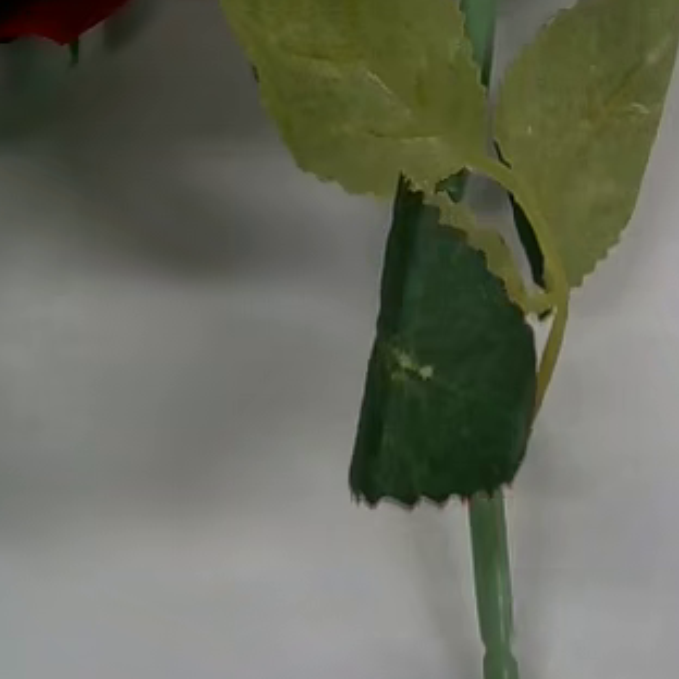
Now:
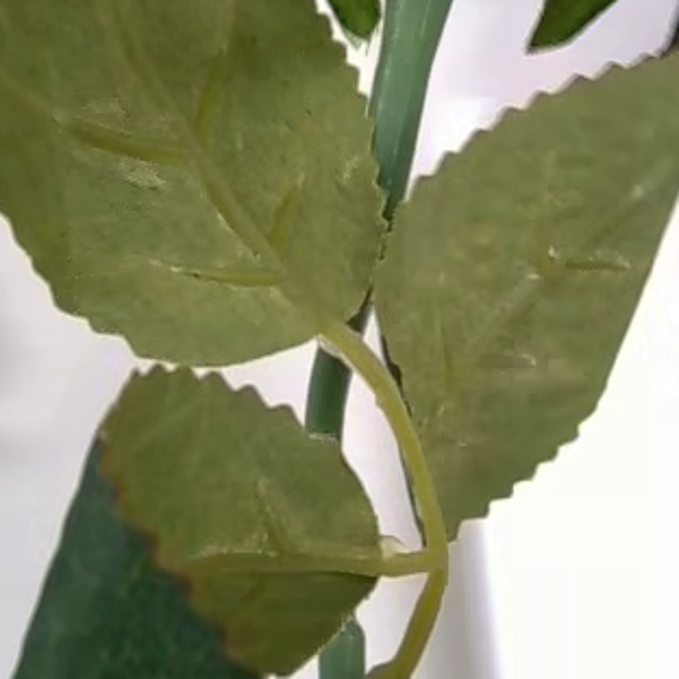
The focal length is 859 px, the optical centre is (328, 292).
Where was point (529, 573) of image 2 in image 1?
out of view
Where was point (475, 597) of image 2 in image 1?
out of view
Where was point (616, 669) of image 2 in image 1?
out of view
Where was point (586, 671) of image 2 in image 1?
out of view
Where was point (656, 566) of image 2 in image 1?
out of view
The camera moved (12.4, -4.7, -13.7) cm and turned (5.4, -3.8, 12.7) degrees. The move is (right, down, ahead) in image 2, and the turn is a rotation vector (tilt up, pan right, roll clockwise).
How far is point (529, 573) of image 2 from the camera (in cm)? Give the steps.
In image 1: out of view, so can't triangulate
Estimated depth ≈ 24.8 cm
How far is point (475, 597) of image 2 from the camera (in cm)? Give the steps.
In image 1: out of view, so can't triangulate
Estimated depth ≈ 25.1 cm
